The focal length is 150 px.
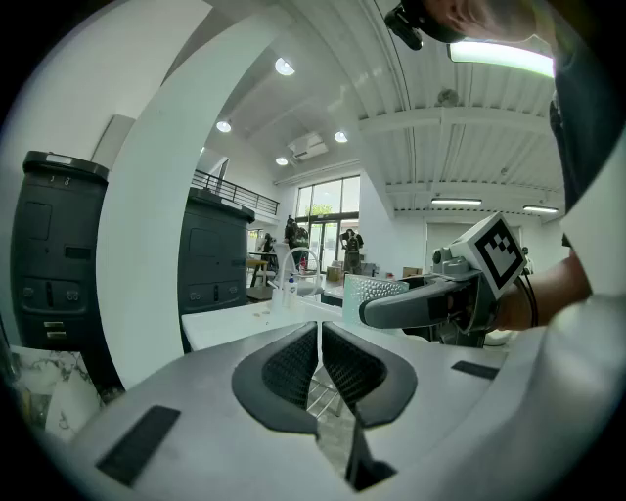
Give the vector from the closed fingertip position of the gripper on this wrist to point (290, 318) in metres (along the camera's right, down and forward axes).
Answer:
(-0.129, 0.286, 0.579)

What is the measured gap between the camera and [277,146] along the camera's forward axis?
533.4cm

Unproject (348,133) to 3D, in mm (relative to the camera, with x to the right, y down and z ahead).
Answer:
(422, -1485, 1567)

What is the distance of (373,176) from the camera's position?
2559mm

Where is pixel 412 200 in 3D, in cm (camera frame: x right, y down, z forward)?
(277.4, -144.0, 367.5)

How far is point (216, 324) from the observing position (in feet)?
1.53

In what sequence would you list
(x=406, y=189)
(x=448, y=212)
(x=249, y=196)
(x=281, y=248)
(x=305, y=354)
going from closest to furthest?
1. (x=305, y=354)
2. (x=281, y=248)
3. (x=406, y=189)
4. (x=448, y=212)
5. (x=249, y=196)

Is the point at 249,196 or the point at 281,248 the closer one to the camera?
the point at 281,248

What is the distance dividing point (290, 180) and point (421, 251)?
6.51 metres

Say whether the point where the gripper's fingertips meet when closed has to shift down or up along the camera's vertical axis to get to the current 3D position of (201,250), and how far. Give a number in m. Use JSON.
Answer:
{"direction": "up", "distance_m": 0.055}

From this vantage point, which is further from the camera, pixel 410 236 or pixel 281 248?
pixel 410 236

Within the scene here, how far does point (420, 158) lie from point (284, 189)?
6.75 m

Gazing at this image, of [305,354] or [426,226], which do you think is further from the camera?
[426,226]

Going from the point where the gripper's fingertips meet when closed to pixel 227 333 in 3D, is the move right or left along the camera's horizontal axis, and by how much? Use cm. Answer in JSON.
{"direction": "left", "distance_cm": 32.4}

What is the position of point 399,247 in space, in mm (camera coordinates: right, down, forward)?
(2863, -109, 4635)

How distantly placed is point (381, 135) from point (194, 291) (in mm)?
2643

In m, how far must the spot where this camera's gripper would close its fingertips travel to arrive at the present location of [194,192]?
0.69

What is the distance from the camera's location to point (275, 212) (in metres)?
7.57

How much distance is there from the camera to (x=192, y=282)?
0.54 meters

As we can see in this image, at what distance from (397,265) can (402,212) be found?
183.4cm

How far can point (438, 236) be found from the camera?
13.738 feet

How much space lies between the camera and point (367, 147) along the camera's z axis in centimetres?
183.8

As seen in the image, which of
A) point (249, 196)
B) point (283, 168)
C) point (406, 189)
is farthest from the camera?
point (283, 168)

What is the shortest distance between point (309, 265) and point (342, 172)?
425.5 centimetres

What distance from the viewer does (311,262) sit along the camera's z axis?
253.88 inches

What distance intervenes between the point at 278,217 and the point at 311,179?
259.3 centimetres

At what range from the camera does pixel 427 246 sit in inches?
171.25
